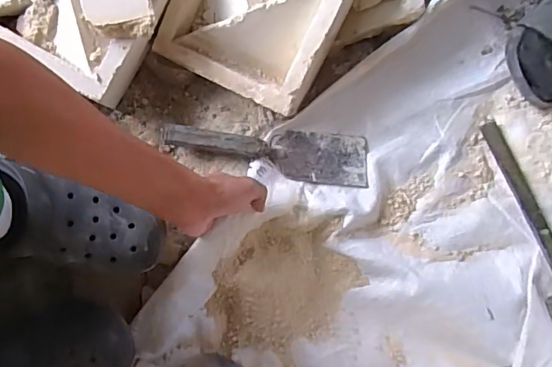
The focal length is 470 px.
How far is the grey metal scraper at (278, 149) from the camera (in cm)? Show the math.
Edges: (163, 142), (366, 161)
Actual size ≈ 26.7 cm
Size in the image = √((366 - 163)² + (161 - 142)²) = 204 px
Distance from the camera = focal length · actual size / size in the image = 470 · 26.7 / 204 = 61.5 cm
